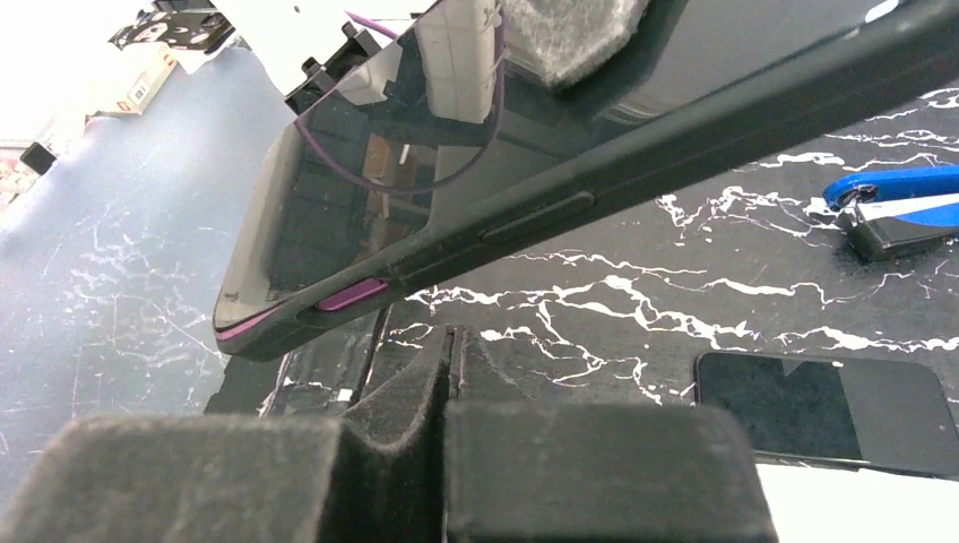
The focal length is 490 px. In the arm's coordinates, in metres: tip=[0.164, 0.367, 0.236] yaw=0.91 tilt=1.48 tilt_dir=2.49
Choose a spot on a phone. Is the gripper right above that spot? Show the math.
Phone: pixel (850, 412)
Going straight down, the gripper lands at: (454, 334)
Error right in the image ≈ 0.223 m
Error up in the image ≈ 0.034 m (as if seen from straight overhead; perspective puts the point's pixel below the landing spot)
Image right, in the arm's axes = (cos(yaw), sin(yaw)) = (cos(0.91), sin(0.91)) = (0.614, 0.790)
Image up, in the arm's axes = (-sin(yaw), cos(yaw)) = (-0.790, 0.614)
Move = error right × image right + error up × image up = 0.223 × (0.614, 0.790) + 0.034 × (-0.790, 0.614) = (0.110, 0.197) m
Target = tip + move = (0.164, 0.367) + (0.110, 0.197) = (0.274, 0.564) m
Length of the move = √(0.110² + 0.197²) = 0.226 m
Lined up (within 0.02 m)? 0.226 ≥ 0.02, so no
